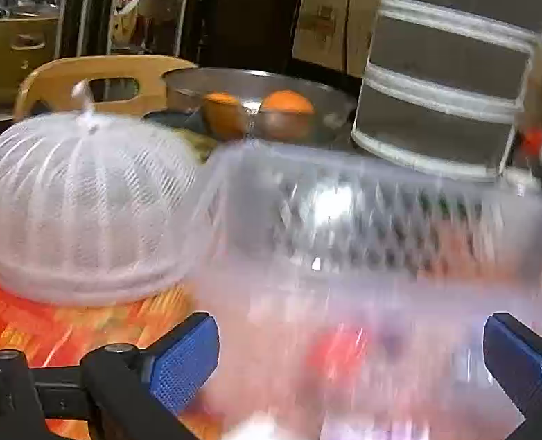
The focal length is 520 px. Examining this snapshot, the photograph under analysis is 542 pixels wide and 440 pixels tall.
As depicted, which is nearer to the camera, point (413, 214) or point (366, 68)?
point (413, 214)

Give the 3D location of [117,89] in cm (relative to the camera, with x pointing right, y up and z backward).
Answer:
(-28.2, 23.0, -88.2)

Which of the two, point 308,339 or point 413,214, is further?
point 413,214

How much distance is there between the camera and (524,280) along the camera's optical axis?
38.6cm

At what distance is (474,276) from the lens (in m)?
0.408

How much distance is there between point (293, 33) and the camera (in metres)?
1.416

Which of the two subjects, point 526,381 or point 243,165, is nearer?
point 526,381

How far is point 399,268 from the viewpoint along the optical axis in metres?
0.415

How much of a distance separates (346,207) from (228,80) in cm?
53.5

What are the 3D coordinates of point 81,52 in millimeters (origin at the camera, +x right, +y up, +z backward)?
(-442, 372, -1077)

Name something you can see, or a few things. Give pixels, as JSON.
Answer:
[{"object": "clear plastic basket", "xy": [418, 225]}, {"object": "white mesh dome", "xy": [87, 217]}]

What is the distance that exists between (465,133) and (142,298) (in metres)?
0.458

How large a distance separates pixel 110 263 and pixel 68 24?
0.846m

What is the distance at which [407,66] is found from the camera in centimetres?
64.5

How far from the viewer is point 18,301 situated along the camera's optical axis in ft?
1.253

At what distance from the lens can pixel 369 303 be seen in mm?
234

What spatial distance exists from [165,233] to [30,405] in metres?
0.343

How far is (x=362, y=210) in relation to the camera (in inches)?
16.05
